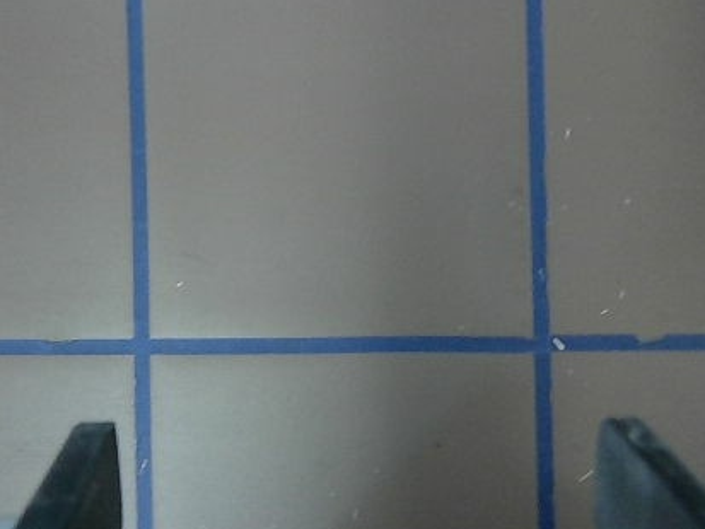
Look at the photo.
What depth does the camera see point <637, 231> at?
Answer:
47.6 cm
Estimate the camera's range to point <21, 354>.
Answer:
48.2 cm
Quick one: depth of point <285, 57>?
Answer:
47.9 cm
how far apart point <398, 65> and point <637, 231>
Answer:
17.0 cm
What is the depth value of point <239, 256>?
Answer:
48.0 cm
Estimate how far from the lens point <156, 151> is.
Answer:
48.0 cm
